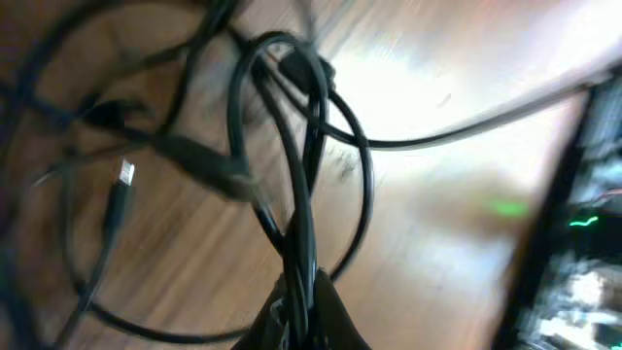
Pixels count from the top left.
Operator: what is distance of the small silver-tipped plug at pixel (122, 173) to the camera
Robot: 4.8 inches.
Operator: More than 4 inches between the camera and point (374, 177)? Answer yes or no.
Robot: Yes.
Operator: Point (335, 68) — depth?
Robot: 6.8 inches.
Operator: How far away does point (345, 268) sit from the point where this was shot?
Robot: 7.6 inches.
Operator: In this picture, how far from the camera is point (357, 40)?
Robot: 7.1 inches.
